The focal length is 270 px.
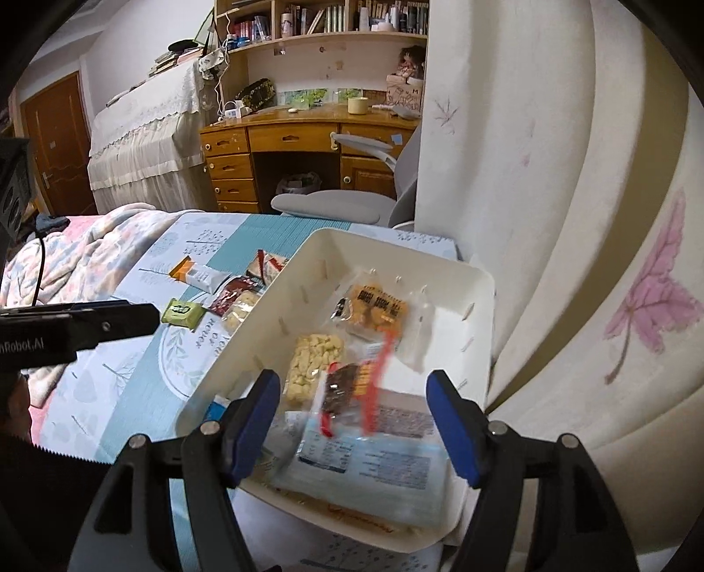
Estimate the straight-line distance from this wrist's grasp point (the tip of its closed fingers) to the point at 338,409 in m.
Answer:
0.11

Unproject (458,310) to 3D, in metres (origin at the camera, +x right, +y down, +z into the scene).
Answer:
(0.152, 0.010, 0.365)

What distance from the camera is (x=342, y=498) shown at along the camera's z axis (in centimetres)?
17.7

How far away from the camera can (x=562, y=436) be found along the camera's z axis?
0.06m

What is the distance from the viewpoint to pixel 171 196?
1348 millimetres

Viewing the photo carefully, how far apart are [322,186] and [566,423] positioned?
1.83 meters

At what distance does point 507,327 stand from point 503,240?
11.3 cm

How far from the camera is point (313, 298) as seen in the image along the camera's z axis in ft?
1.27

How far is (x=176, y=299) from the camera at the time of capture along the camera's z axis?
1.247 feet

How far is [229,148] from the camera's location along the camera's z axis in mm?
1173

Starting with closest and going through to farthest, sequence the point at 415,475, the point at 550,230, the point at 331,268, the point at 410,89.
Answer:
1. the point at 550,230
2. the point at 415,475
3. the point at 331,268
4. the point at 410,89

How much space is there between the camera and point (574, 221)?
104mm

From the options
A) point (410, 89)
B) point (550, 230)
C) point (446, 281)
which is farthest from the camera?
point (410, 89)

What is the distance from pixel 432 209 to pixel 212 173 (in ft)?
4.66

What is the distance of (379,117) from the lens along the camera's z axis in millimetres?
1013

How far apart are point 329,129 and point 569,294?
122.8 centimetres

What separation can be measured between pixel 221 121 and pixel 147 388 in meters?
1.55

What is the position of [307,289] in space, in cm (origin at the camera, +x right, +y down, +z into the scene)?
(-6.3, -1.9, 37.2)

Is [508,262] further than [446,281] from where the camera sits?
No

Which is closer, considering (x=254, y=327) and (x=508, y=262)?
(x=508, y=262)

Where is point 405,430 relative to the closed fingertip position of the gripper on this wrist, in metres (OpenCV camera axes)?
(0.044, 0.074, 0.082)

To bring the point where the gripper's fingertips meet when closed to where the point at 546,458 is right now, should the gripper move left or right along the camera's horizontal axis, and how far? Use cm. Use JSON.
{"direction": "right", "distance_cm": 6.1}

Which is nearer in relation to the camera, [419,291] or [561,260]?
[561,260]

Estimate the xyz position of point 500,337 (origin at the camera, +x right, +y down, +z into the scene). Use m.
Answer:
(0.140, 0.032, 0.225)

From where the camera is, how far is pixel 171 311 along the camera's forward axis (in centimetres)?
35.5

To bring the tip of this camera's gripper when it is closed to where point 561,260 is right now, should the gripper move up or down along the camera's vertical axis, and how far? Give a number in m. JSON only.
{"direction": "up", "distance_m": 0.061}

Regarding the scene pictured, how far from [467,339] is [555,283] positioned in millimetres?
218
